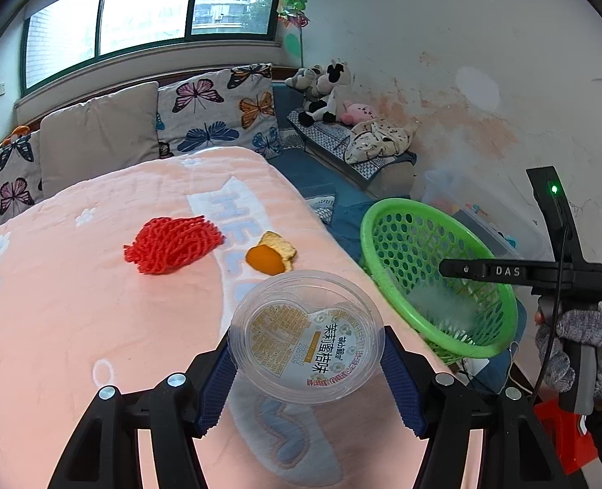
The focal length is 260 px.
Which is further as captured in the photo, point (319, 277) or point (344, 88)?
point (344, 88)

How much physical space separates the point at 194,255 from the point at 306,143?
3.837ft

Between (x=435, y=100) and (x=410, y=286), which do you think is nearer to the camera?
(x=410, y=286)

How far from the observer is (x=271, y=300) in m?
0.114

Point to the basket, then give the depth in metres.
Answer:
[392, 227], 0.398 metres

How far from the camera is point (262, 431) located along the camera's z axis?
0.147 meters

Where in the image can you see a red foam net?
(172, 244)

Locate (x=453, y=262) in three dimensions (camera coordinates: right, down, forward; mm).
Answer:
(151, 16, 221)

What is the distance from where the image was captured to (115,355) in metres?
0.165

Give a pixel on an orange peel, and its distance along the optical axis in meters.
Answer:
(270, 257), 0.246 meters

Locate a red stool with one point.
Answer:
[566, 435]

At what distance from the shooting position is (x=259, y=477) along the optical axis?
11.9cm

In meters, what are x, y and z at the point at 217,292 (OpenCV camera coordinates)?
(-0.081, 0.046, 0.235)

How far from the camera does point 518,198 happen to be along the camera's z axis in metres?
0.635

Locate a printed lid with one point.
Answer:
[307, 336]

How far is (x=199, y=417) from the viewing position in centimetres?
5.9

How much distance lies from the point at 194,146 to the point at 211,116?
151mm

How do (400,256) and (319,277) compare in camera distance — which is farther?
(400,256)

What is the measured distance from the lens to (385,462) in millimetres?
132

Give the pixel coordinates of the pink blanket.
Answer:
(80, 314)

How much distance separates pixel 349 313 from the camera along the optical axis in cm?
11.0

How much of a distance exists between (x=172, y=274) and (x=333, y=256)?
0.178 m

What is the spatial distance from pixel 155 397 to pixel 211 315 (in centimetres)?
16.0
